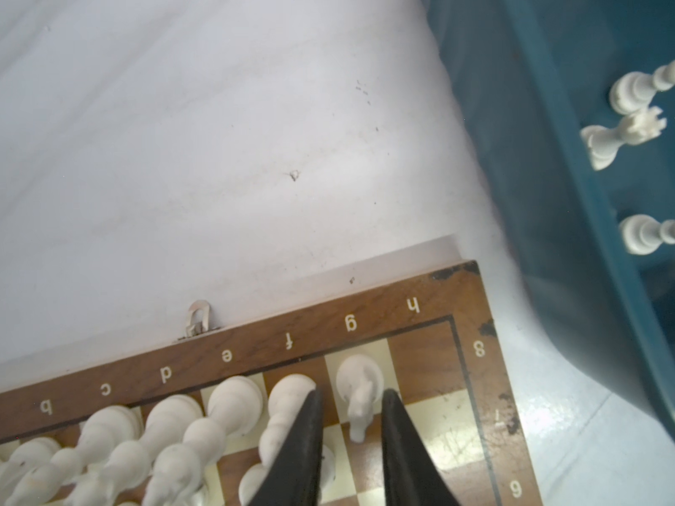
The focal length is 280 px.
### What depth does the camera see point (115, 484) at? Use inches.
3.3 inches.

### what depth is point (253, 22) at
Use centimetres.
Depth: 13.6 centimetres.

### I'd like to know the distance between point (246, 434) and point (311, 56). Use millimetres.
Roughly 154 millimetres in a straight line.

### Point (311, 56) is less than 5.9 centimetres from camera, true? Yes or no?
No

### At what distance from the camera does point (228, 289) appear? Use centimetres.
13.3 centimetres, roughly.

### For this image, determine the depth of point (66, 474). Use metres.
Roughly 0.097 metres from the viewpoint.

